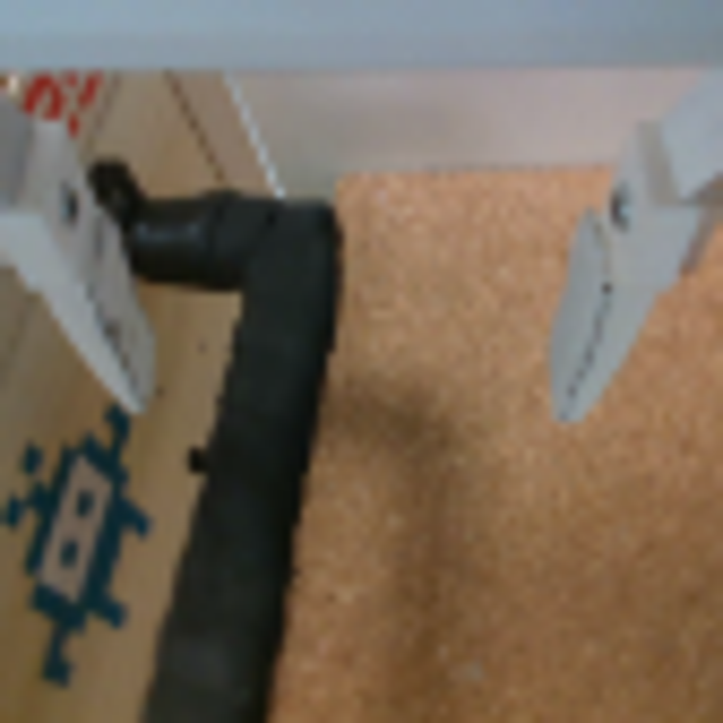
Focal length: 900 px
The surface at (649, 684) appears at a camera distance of 337 mm.
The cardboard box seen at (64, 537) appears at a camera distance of 282 mm.
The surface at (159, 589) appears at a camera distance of 337 mm.
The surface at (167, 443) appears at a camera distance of 344 mm.
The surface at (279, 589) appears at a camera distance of 238 mm.
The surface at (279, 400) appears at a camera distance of 257 mm.
